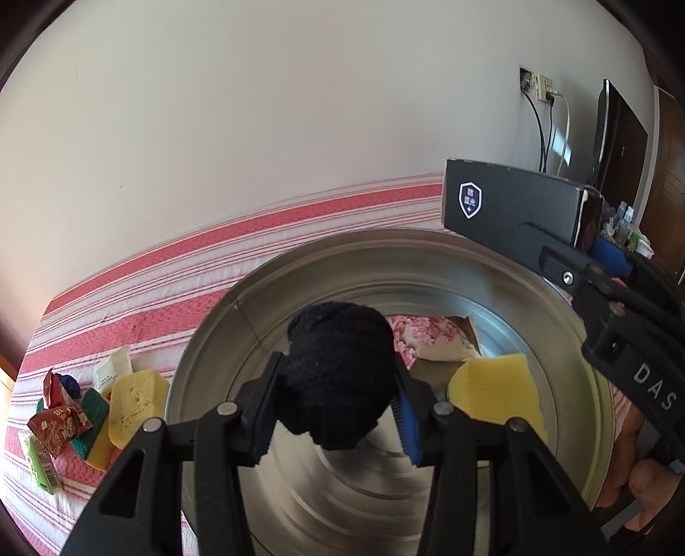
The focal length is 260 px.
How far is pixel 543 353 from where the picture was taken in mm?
156

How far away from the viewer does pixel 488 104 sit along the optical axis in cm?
39.4

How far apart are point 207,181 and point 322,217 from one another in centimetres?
20.7

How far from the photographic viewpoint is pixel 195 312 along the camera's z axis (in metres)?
0.262

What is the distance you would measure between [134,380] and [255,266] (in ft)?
0.634

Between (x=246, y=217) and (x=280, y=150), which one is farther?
(x=246, y=217)

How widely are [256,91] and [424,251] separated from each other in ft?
1.123

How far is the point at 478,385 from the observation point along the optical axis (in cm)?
13.6

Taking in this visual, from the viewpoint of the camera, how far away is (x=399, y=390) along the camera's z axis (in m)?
0.091

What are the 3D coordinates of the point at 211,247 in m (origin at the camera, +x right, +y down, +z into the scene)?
(-0.187, -0.066, 0.362)

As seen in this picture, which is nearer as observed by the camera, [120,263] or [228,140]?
[228,140]

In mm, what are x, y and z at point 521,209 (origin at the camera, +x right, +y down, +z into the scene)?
(95, -42, 105)

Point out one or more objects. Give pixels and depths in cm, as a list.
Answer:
- black knitted ball (341,379): 8.8 cm
- metal basin (428,252): 22.0 cm
- floral packet (433,342): 17.1 cm

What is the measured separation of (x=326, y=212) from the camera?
39.3cm

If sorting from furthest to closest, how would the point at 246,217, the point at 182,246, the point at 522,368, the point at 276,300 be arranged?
the point at 246,217, the point at 182,246, the point at 276,300, the point at 522,368

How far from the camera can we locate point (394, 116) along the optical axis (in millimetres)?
388

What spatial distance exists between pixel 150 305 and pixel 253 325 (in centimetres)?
19.5

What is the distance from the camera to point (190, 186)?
1.202 feet
